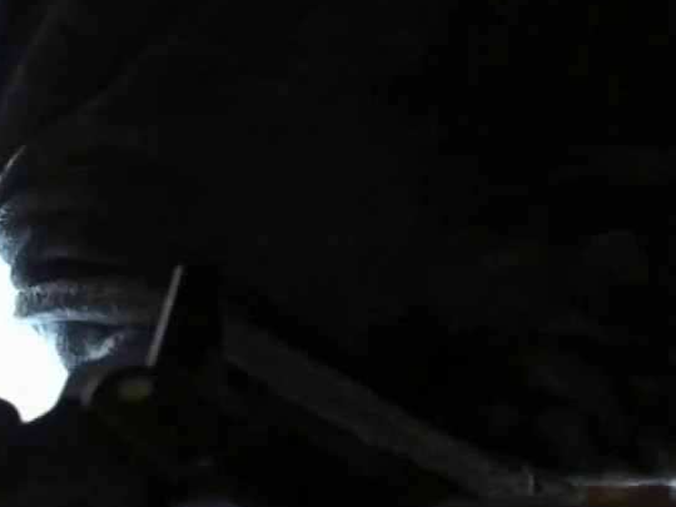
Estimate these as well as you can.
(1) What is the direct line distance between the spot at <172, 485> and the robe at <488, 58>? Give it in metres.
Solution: 0.251 meters
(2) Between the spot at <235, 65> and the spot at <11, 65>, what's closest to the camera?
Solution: The spot at <235, 65>
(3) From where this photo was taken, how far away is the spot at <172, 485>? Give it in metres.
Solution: 0.098 meters
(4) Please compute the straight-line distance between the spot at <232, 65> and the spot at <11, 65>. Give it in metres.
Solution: 0.123 meters
